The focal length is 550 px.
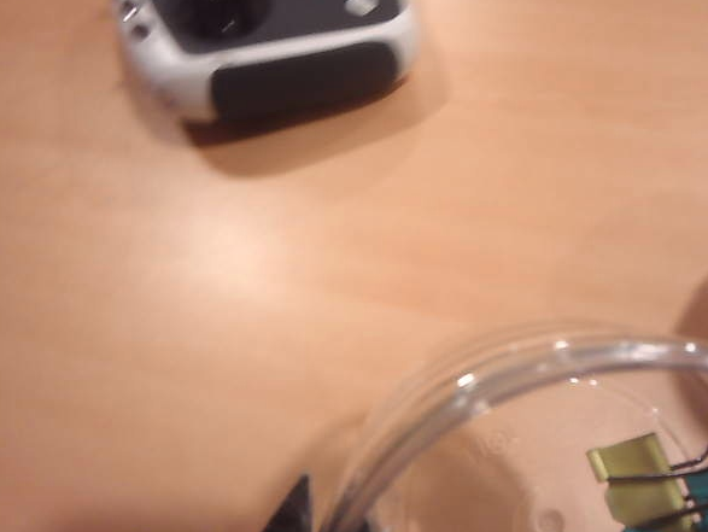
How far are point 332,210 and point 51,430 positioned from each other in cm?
16.5

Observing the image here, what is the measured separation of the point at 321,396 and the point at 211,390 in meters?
0.051

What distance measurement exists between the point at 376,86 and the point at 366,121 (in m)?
0.020

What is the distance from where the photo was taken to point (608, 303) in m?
0.240

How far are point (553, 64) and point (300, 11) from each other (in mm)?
139

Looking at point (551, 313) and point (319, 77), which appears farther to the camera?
point (319, 77)

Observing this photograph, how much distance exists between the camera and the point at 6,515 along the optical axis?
238 mm

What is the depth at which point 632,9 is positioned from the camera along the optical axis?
311mm

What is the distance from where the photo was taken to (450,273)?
0.844ft

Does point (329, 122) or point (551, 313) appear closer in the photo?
point (551, 313)

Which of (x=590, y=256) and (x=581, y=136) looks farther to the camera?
(x=581, y=136)

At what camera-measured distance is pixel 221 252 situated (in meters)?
0.280

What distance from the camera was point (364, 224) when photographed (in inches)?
10.83

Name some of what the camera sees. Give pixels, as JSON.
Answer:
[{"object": "jar wall", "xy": [520, 368]}]

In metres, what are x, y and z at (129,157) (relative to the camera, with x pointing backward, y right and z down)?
(-0.316, -0.126, -0.061)

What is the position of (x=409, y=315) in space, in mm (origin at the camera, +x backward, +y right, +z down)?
(-251, 26, 23)

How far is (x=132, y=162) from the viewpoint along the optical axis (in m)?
0.315

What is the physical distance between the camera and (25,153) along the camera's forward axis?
0.329 meters
